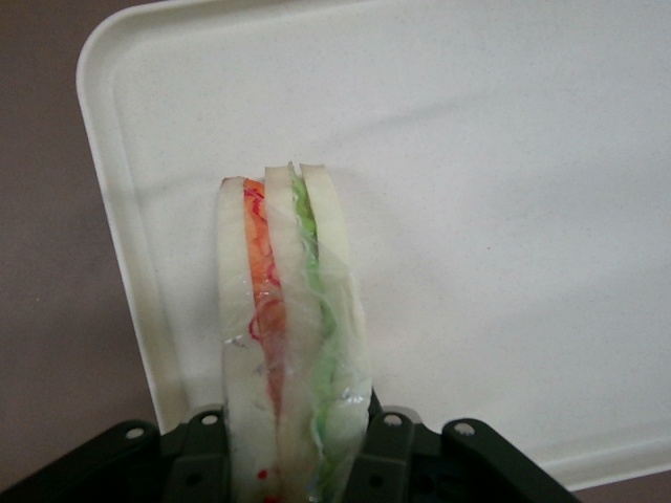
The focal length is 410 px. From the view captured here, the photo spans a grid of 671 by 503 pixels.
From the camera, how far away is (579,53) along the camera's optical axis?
20.1cm

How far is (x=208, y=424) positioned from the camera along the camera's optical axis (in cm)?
11.6

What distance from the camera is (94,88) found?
0.189 m

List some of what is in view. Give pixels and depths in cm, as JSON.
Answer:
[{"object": "cream tray", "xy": [503, 210], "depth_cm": 20.4}, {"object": "sandwich", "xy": [288, 304], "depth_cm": 13.8}]

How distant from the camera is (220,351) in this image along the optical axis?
20.3 cm

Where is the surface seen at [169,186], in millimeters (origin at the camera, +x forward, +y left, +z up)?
(195, 81, 34)

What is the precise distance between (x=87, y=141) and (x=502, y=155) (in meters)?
0.203

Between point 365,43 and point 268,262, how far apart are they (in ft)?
0.401

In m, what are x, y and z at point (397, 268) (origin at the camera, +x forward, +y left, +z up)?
(0.204, -0.030, -0.006)

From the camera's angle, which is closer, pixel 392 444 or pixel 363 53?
pixel 392 444

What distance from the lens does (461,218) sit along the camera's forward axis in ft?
0.668

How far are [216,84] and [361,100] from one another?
69 mm

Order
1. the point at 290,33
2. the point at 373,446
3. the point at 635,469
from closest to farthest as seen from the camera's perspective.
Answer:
the point at 373,446 → the point at 290,33 → the point at 635,469

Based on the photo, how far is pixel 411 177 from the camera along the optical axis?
201 mm

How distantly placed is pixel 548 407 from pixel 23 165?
0.290 meters

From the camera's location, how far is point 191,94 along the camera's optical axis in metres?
0.193

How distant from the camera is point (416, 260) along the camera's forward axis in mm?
204

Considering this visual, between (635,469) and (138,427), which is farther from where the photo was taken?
(635,469)
